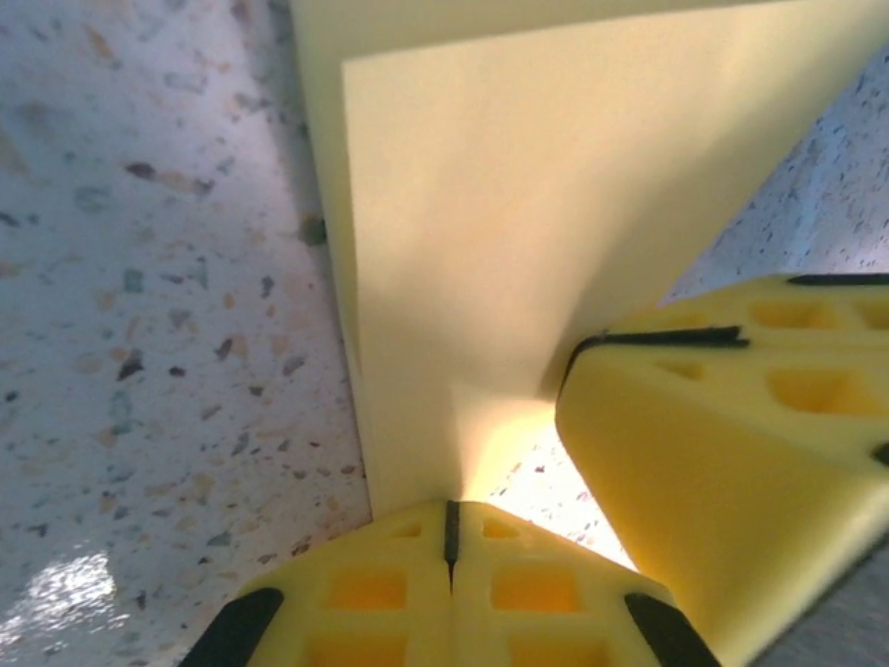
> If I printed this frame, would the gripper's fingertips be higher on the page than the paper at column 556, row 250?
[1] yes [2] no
2
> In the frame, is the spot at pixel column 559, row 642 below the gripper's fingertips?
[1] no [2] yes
2
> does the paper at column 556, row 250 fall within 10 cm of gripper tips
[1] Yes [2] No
1
